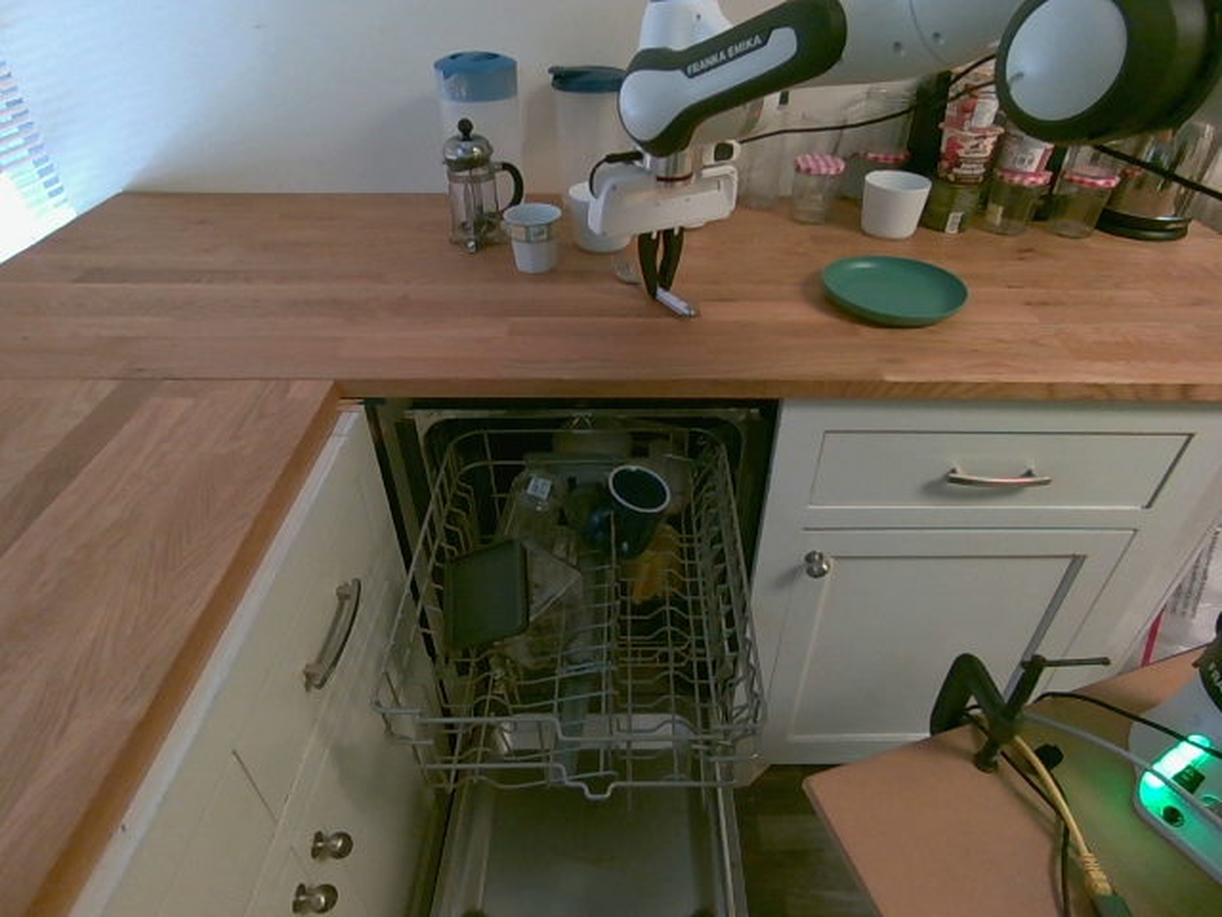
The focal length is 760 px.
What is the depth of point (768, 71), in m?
0.642
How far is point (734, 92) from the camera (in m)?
0.671
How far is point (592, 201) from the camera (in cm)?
90.8
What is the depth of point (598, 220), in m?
0.905
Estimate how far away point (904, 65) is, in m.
0.611
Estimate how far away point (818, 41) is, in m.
0.606
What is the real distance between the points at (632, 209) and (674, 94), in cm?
21.1
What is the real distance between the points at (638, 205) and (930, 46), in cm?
39.3
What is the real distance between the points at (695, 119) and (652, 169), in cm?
18.0
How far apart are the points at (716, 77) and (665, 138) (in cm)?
8.1
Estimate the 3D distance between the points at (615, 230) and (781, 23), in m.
0.339
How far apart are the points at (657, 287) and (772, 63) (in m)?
0.394
